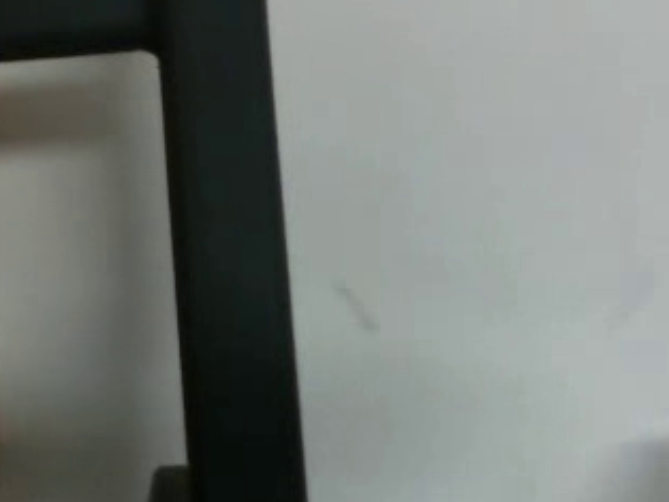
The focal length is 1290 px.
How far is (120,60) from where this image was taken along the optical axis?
0.242m

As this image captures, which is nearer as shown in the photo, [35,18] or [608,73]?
[35,18]

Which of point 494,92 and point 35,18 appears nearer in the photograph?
point 35,18

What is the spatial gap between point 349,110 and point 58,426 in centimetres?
7.8

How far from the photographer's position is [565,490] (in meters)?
0.222

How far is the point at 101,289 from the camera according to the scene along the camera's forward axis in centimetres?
23.4

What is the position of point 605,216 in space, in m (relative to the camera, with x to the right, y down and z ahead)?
(0.048, -0.006, 0.231)

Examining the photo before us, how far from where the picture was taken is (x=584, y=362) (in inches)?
8.91

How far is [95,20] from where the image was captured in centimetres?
16.7

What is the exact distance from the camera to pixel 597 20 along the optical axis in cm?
23.7

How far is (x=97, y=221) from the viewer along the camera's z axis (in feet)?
0.775

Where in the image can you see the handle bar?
(227, 255)

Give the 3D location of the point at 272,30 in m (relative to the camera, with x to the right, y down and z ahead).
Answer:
(-0.011, -0.040, 0.241)

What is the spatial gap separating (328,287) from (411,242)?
0.017 m

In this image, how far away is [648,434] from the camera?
22.3cm

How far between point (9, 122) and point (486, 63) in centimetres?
8.8

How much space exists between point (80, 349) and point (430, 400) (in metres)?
0.064

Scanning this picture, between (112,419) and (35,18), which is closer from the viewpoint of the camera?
(35,18)
